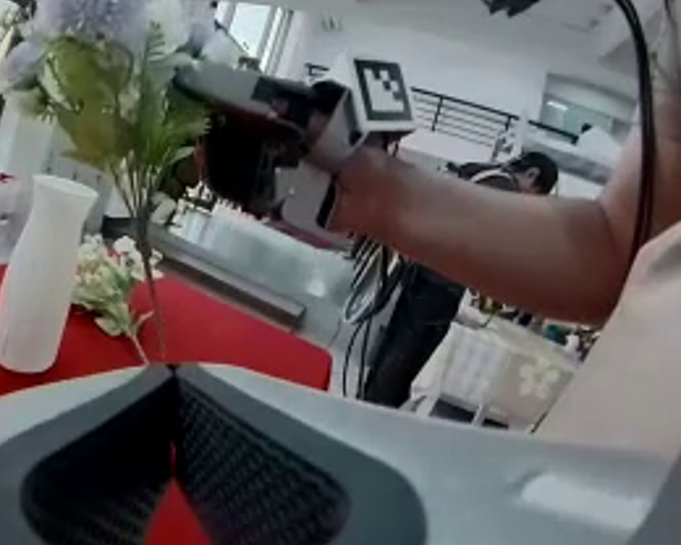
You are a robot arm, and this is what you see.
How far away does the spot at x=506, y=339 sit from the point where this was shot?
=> 75.3 inches
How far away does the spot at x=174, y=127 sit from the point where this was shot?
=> 9.8 inches
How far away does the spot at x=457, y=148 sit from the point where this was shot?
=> 285.7 inches
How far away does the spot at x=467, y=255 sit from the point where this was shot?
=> 13.7 inches
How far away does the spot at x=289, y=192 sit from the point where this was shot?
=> 11.4 inches
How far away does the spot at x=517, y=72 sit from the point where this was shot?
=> 253.0 inches
